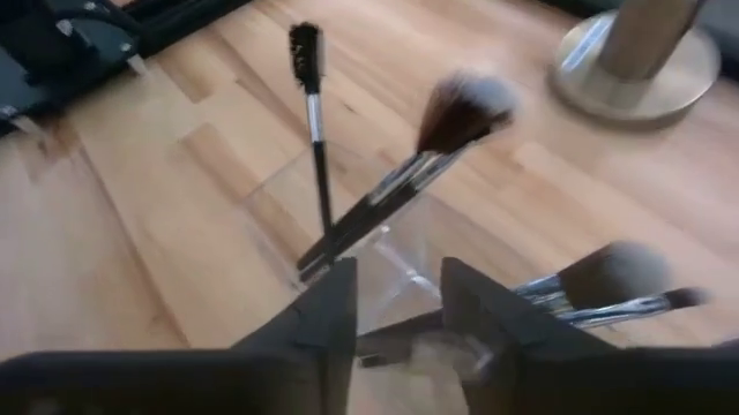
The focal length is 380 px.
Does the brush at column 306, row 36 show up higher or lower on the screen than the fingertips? In the photo, the brush at column 306, row 36 appears higher than the fingertips.
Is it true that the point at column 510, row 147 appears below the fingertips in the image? No.
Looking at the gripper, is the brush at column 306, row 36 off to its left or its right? Left, I think.
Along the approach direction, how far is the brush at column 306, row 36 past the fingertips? About 2.9 in along the axis.
